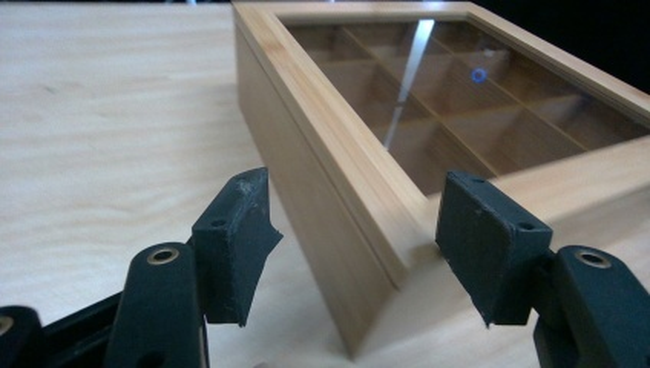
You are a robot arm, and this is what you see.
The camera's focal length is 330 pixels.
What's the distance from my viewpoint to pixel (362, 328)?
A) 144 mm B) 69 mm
A)
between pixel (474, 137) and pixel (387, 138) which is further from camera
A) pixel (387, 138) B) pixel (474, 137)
B)
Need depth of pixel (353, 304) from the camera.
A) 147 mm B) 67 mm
A)
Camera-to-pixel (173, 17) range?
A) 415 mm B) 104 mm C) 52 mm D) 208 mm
A)
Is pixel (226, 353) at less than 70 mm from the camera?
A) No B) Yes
A)
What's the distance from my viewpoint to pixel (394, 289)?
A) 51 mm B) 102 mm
B)
